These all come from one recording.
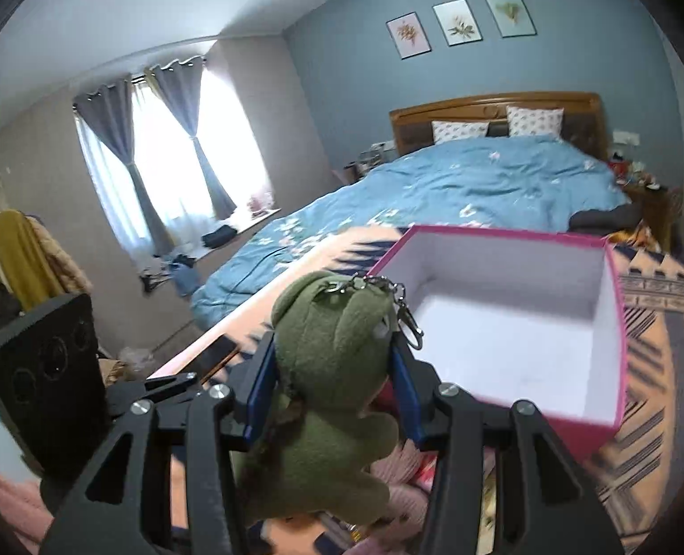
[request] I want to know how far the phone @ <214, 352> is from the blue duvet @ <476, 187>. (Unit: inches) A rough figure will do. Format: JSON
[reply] {"value_in": 39}
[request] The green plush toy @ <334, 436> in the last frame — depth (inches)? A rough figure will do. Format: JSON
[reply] {"value_in": 3}
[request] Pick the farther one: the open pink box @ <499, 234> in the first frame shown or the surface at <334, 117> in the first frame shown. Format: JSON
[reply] {"value": "surface at <334, 117> in the first frame shown"}
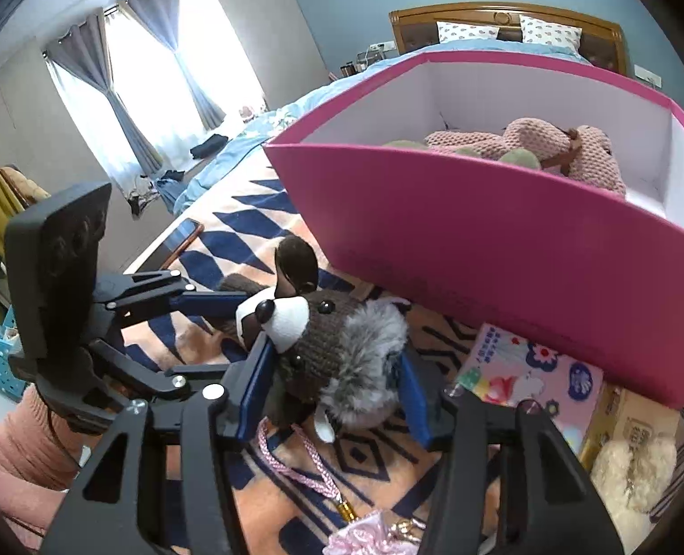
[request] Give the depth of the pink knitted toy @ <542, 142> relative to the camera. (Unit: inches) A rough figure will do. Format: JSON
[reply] {"value_in": 5}
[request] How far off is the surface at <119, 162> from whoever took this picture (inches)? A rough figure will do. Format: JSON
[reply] {"value_in": 58}
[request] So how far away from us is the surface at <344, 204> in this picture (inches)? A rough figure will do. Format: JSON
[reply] {"value_in": 5}
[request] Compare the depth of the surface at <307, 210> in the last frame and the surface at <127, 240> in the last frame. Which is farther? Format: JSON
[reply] {"value": "surface at <127, 240> in the last frame"}
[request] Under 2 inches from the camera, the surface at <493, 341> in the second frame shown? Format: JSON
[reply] {"value": false}
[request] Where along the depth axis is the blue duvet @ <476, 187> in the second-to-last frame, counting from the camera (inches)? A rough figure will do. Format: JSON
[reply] {"value_in": 36}
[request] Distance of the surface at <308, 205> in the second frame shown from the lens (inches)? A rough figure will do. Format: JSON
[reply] {"value_in": 6}
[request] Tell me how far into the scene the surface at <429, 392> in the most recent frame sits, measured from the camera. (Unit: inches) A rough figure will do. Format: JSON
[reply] {"value_in": 3}
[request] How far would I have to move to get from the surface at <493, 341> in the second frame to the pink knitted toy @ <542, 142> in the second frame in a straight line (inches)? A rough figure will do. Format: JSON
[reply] {"value_in": 6}
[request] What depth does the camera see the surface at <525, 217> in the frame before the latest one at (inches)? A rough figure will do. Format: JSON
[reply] {"value_in": 28}
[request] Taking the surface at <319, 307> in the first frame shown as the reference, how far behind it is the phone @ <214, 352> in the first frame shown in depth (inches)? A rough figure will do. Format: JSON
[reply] {"value_in": 14}
